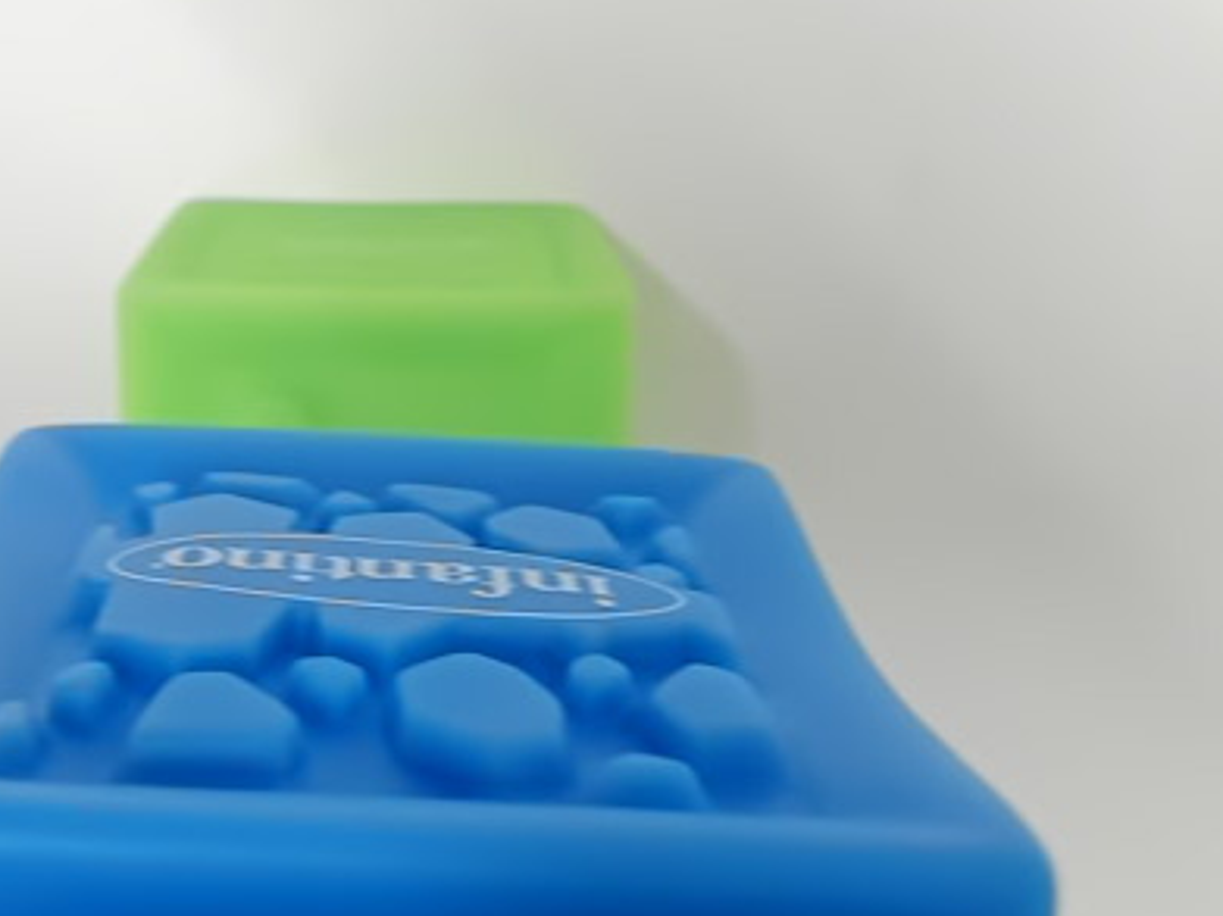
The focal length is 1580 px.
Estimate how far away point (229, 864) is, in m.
0.069
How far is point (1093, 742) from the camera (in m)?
0.229
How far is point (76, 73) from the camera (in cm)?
20.4
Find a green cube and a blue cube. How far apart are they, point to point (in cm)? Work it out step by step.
Green cube: pixel (276, 317), depth ≈ 16.1 cm
Blue cube: pixel (233, 873), depth ≈ 6.9 cm
Offset in the image plane ≈ 3.0 cm
Depth offset = 16.1 − 6.9 = 9.2 cm
Distance = √(offset in the image plane² + depth offset²) = √(3.0² + 9.2²) = 9.7 cm
